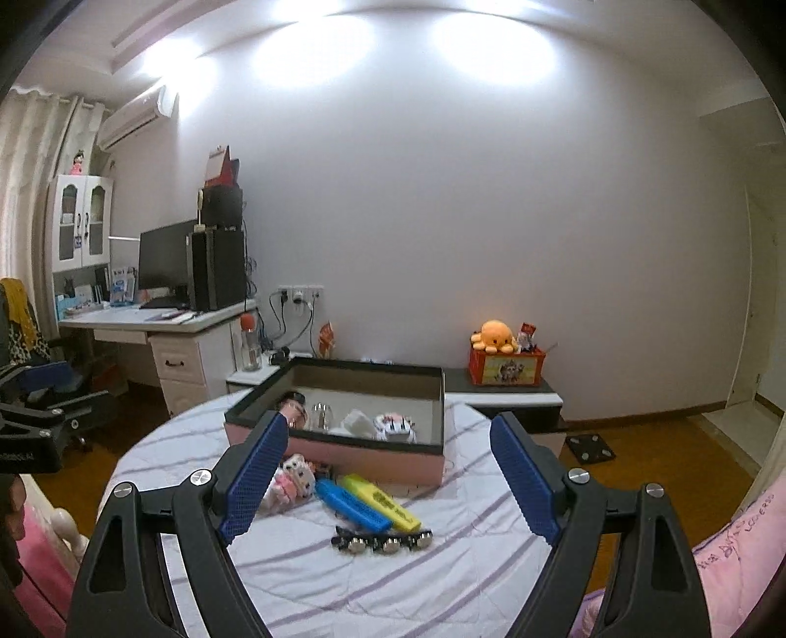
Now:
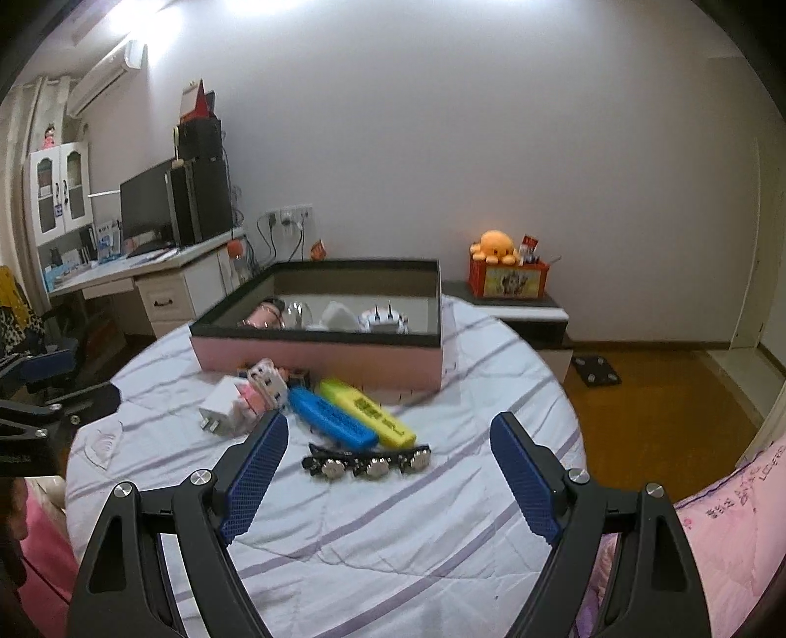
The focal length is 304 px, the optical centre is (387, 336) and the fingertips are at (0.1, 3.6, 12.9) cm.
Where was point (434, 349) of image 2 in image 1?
[437, 456]
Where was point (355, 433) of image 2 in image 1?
[374, 519]
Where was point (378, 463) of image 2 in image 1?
[392, 542]
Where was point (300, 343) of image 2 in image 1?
[326, 443]
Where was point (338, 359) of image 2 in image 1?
[358, 459]
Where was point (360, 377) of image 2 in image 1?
[376, 474]
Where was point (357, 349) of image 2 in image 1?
[375, 453]
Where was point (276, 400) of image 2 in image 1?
[306, 489]
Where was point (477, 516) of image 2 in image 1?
[467, 581]
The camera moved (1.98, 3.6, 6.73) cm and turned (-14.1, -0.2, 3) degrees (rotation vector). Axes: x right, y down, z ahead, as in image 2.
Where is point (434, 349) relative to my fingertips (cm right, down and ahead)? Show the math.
In image 1: (437, 456)
Lens distortion: too large to triangulate
Estimated depth ~ 25.9 cm
Right of the camera = (x - centre x) * depth / focal length = (434 - 387) * 25.9 / 304 = 4.0 cm
Down from the camera = (y - centre y) * depth / focal length = (349 - 336) * 25.9 / 304 = 1.1 cm
Offset = (right, down, depth) - fingertips = (4.0, 1.1, 25.9) - (0.1, 3.6, 12.9) = (3.9, -2.5, 13.0) cm
Is that point where the fingertips would close? no
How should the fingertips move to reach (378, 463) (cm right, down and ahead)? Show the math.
In image 1: (392, 542)
Lens distortion: too large to triangulate
Estimated depth ~ 19.4 cm
Right of the camera ~ -0.6 cm
Down from the camera ~ 8.6 cm
Offset = (right, down, depth) - fingertips = (-0.6, 8.6, 19.4) - (0.1, 3.6, 12.9) = (-0.7, 5.0, 6.5) cm
Is that point where the fingertips would close? no
